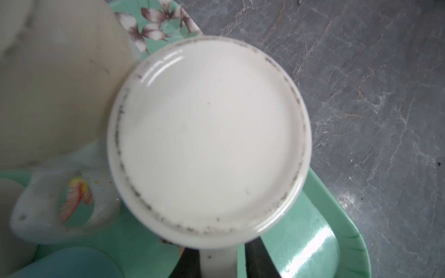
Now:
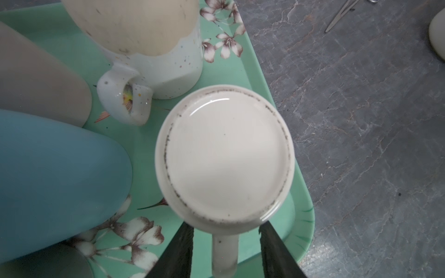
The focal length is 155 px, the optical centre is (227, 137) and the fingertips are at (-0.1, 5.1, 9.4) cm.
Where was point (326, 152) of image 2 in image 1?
[346, 148]
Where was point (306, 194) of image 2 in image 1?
[345, 218]
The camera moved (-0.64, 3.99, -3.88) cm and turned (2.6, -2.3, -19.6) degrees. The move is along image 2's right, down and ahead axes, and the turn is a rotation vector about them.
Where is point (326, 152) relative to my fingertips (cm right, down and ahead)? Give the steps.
Match in image 1: (346, 148)
Lens distortion: small
Without the rotation = (346, 148) rotated by (-2.6, 2.3, 19.6) degrees = (345, 198)
Disparity in y = 198 - 152 = 46 px
Pixels from centre = 198 - 137 = 61 px
Depth = (focal length · move down - pixels from centre · move ahead) / disparity = (155 · 3.99 - 61 · (-3.88)) / 46 = (618.45 - (-236.68)) / 46 = 855.13 / 46 = 18.6 cm
Right of the camera = (x - centre x) · depth / focal length = (326 - 227) · 18.6 / 155 = 11.9 cm
Down from the camera = (y - centre y) · depth / focal length = (152 - 137) · 18.6 / 155 = 1.8 cm
Offset = (right, down, depth) - fingertips = (11.9, 1.8, 18.6) - (-0.1, 5.1, 9.4) = (12.0, -3.3, 9.2) cm
Between the fingers? no
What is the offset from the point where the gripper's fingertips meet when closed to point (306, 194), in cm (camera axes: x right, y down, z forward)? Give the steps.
Match in image 1: (345, 218)
Lens distortion: small
Without the rotation = (345, 218) rotated by (-2.6, 2.3, 19.6) degrees = (321, 268)
Disparity in y = 268 - 194 = 74 px
Pixels from centre = 268 - 137 = 131 px
Depth = (focal length · move down - pixels from centre · move ahead) / disparity = (155 · 3.99 - 131 · (-3.88)) / 74 = (618.45 - (-508.28)) / 74 = 1126.73 / 74 = 15.2 cm
Right of the camera ≈ 7.7 cm
Down from the camera ≈ 5.3 cm
Offset = (right, down, depth) - fingertips = (7.7, 5.3, 15.2) - (-0.1, 5.1, 9.4) = (7.8, 0.2, 5.8) cm
Between the fingers? no
